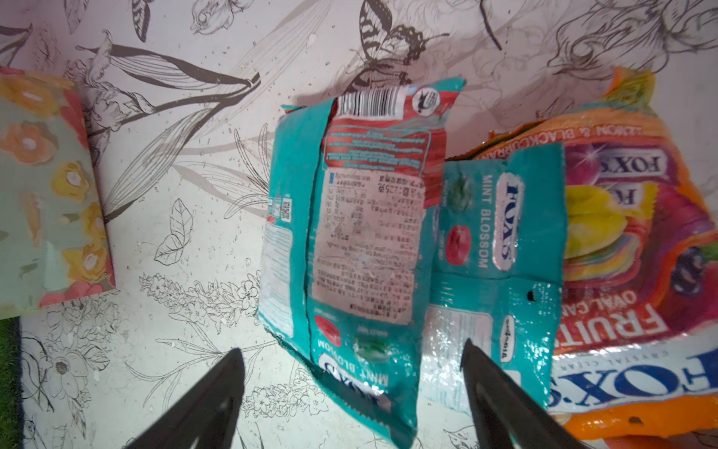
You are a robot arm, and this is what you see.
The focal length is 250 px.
### In gripper-forward terms, how far away is the packet seen at (x=357, y=170) from the tips? Roughly is fine. Tell me briefly.
The packet seen at (x=357, y=170): 5 cm.

### Relative to the gripper's current aim, how far over and up or down is the packet seen at (x=357, y=170)? Roughly is fine. Tell me briefly.
Slide 0 cm to the right and 5 cm up.

